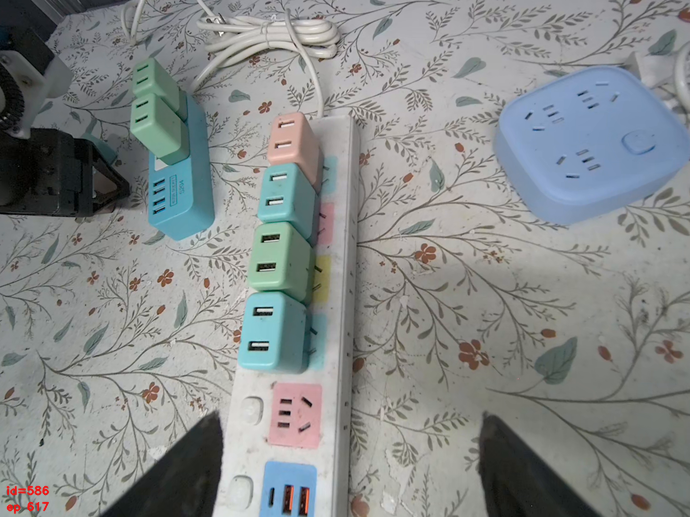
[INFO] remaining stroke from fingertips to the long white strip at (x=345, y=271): 0.134 metres
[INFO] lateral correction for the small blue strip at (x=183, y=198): Left 0.151 metres
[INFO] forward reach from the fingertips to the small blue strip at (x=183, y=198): 0.221 metres
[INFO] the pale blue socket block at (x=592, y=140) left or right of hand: Right
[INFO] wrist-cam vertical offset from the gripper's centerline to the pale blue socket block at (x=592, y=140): Up 0.056 metres
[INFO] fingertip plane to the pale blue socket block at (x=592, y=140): 0.158 metres
